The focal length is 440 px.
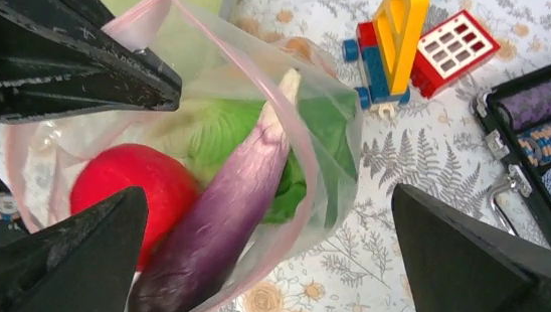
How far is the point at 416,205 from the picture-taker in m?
0.126

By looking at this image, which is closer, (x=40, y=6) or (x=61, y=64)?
(x=40, y=6)

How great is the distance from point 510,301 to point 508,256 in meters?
0.011

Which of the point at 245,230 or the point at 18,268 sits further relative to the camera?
the point at 245,230

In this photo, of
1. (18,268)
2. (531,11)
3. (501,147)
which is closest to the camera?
(18,268)

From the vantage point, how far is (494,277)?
8.3cm

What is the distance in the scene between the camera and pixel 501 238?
0.318ft

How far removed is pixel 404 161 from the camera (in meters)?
0.497

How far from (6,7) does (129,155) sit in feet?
0.320

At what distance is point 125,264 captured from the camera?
0.419 ft

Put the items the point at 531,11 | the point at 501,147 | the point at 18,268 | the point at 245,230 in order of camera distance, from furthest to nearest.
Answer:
the point at 531,11
the point at 501,147
the point at 245,230
the point at 18,268

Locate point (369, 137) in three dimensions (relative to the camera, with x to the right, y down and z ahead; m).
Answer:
(0.109, -0.022, 0.507)

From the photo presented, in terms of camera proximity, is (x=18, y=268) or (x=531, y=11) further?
(x=531, y=11)

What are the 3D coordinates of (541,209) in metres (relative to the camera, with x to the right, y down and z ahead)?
(0.270, 0.054, 0.443)

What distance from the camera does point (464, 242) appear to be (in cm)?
9.5

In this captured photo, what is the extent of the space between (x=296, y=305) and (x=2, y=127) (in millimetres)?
413

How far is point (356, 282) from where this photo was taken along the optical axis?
463 millimetres

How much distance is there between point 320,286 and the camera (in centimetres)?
46.3

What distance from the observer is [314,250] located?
0.473 meters

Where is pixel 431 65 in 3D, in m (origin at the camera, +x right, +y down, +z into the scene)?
(0.178, -0.103, 0.494)

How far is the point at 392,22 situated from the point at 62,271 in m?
0.400

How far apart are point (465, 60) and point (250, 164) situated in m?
0.392

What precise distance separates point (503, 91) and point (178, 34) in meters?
0.418
